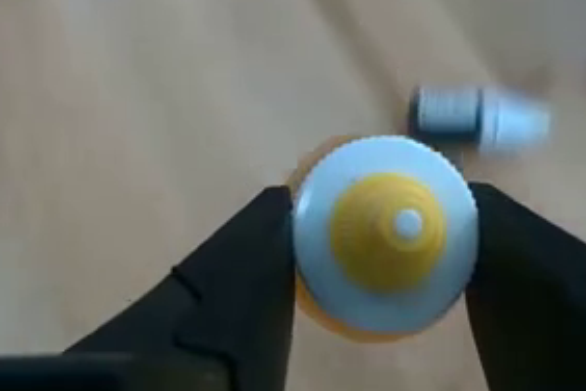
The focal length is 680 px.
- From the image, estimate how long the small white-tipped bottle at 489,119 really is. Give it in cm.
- approximately 5.3 centimetres
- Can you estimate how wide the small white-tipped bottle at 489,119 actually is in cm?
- approximately 2.4 centimetres
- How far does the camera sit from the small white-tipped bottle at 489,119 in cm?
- approximately 23.1 centimetres
